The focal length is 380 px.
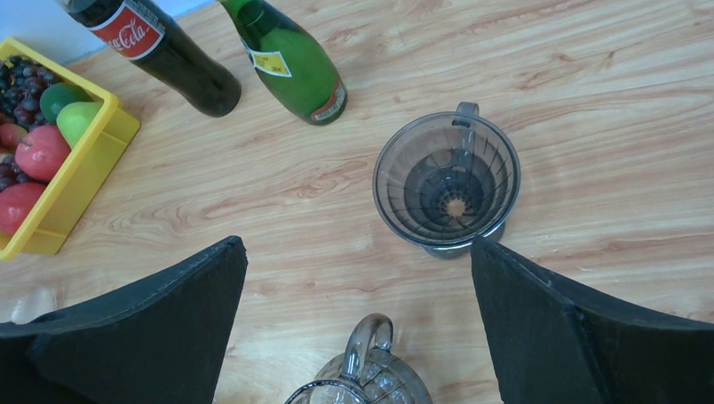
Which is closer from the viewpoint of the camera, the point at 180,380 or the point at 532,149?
the point at 180,380

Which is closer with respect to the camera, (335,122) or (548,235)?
(548,235)

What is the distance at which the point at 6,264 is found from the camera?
1.833ft

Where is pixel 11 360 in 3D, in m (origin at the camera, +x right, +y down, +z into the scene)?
(-0.046, 0.021, 0.051)

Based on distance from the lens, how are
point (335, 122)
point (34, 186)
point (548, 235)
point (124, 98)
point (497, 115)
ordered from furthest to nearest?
point (124, 98)
point (34, 186)
point (335, 122)
point (497, 115)
point (548, 235)

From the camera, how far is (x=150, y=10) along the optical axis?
36.8cm

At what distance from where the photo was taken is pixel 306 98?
1.225ft

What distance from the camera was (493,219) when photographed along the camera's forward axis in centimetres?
26.0

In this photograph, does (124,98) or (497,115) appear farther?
(124,98)

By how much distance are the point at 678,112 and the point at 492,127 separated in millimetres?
169

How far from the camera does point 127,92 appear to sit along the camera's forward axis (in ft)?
1.917

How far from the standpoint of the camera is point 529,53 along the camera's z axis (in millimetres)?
369

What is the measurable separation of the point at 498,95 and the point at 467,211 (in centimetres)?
12.3

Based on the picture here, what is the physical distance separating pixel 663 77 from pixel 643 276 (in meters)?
0.172

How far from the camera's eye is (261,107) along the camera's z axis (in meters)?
0.473

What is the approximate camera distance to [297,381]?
35.1 cm

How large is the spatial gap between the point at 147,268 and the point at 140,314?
0.435 metres

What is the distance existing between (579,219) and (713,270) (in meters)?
0.089

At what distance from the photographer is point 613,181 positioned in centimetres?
30.8

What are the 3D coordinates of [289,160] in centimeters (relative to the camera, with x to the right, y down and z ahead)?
(-7.6, -4.7, 43.1)

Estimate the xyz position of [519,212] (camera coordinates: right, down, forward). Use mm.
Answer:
(140, 9, 326)

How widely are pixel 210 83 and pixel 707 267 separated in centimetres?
49.6

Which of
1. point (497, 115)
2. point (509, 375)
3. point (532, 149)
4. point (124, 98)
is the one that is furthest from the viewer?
point (124, 98)
